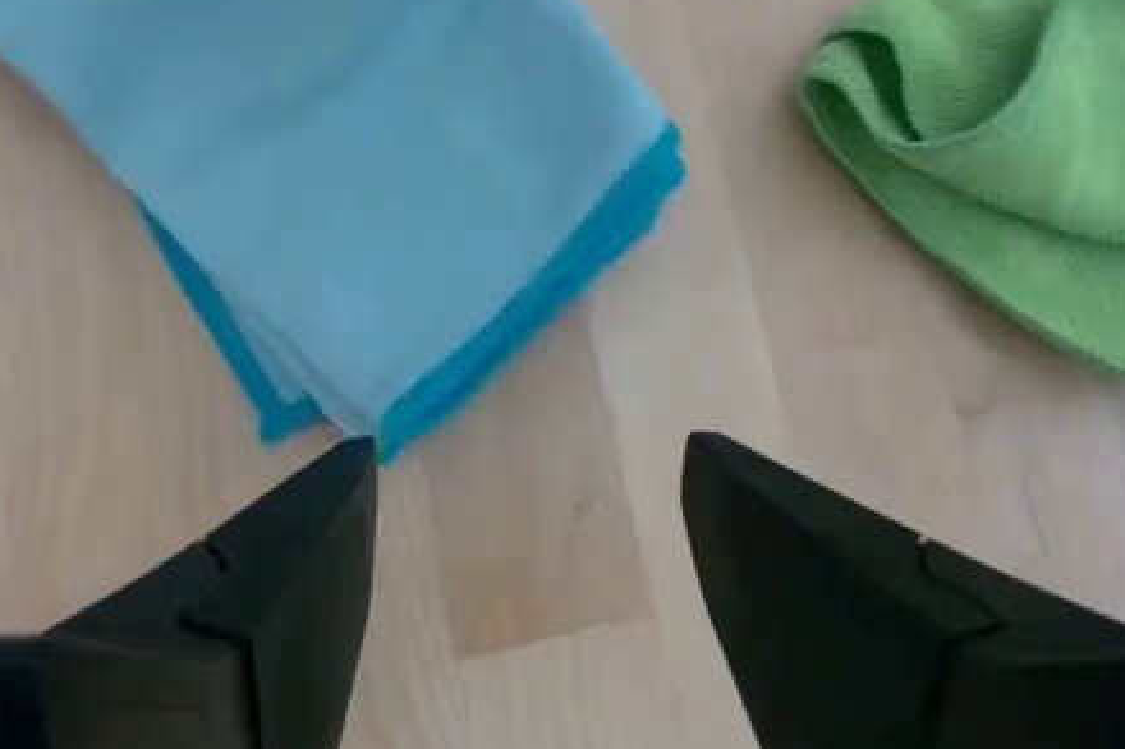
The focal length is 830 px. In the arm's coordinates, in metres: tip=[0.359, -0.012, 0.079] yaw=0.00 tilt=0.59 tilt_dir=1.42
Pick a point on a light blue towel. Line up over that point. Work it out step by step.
Light blue towel: at (300, 31)
Where the gripper would land: (452, 488)
Gap right in the image ≈ -0.039 m
Gap up in the image ≈ 0.103 m
Image right, in the arm's axes = (cos(yaw), sin(yaw)) = (cos(0.00), sin(0.00)) = (1.000, 0.000)
Image up, in the arm's axes = (-sin(yaw), cos(yaw)) = (0.000, 1.000)
Move = gap right × image right + gap up × image up = -0.039 × (1.000, 0.000) + 0.103 × (0.000, 1.000) = (-0.039, 0.103) m
New position = tip + move = (0.359, -0.012) + (-0.039, 0.103) = (0.320, 0.091) m
Length of the move = √((-0.039)² + 0.103²) = 0.110 m
Already lined up (within 0.02 m)? 0.110 ≥ 0.02, so no
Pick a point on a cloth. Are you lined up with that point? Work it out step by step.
Cloth: at (1034, 90)
Where the gripper would land: (452, 488)
Gap right in the image ≈ 0.137 m
Gap up in the image ≈ 0.094 m
Image right, in the arm's axes = (cos(yaw), sin(yaw)) = (cos(0.00), sin(0.00)) = (1.000, 0.000)
Image up, in the arm's axes = (-sin(yaw), cos(yaw)) = (0.000, 1.000)
Move = gap right × image right + gap up × image up = 0.137 × (1.000, 0.000) + 0.094 × (0.000, 1.000) = (0.137, 0.094) m
New position = tip + move = (0.359, -0.012) + (0.137, 0.094) = (0.496, 0.082) m
Length of the move = √(0.137² + 0.094²) = 0.166 m
Lined up (within 0.02 m)? 0.166 ≥ 0.02, so no
